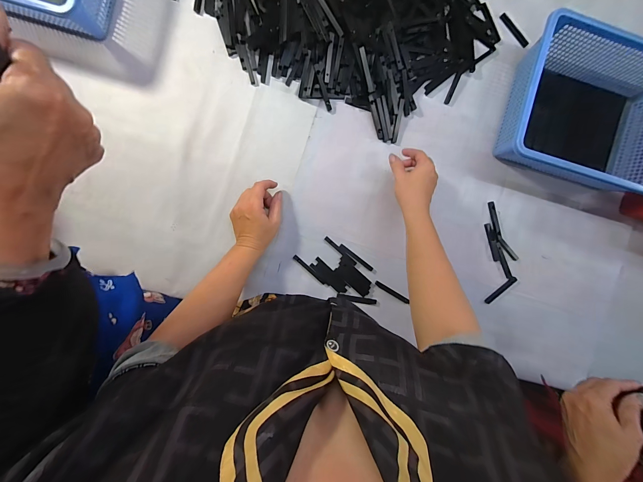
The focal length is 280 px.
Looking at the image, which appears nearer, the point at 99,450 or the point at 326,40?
the point at 99,450

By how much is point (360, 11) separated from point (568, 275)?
2.163ft

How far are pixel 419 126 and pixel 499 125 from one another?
0.517ft

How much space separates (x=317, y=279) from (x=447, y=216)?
0.950 ft

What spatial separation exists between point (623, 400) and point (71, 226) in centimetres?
84.3

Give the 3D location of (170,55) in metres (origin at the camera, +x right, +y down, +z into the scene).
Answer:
(-0.273, -0.335, 0.511)

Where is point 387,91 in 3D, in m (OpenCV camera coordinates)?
(0.121, -0.273, 0.518)

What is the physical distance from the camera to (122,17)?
1.643 ft

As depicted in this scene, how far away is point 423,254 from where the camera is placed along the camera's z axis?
16.37 inches

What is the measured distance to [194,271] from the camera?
20.08 inches

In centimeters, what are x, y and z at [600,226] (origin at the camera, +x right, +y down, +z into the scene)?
(56.8, -2.9, 57.7)

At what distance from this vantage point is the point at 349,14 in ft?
1.587

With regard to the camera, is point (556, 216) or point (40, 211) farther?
point (556, 216)

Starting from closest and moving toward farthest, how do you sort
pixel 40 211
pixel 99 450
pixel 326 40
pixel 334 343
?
1. pixel 99 450
2. pixel 40 211
3. pixel 334 343
4. pixel 326 40

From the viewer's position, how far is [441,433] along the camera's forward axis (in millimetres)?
227

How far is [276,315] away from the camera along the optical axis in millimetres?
316

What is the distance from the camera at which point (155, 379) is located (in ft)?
0.693

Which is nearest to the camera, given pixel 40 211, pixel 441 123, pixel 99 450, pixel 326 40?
pixel 99 450

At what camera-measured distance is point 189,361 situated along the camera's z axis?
240 millimetres

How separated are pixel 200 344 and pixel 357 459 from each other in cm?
15.9

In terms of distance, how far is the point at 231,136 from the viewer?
518 mm

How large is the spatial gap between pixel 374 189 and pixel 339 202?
0.070 meters

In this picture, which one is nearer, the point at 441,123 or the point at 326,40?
the point at 326,40
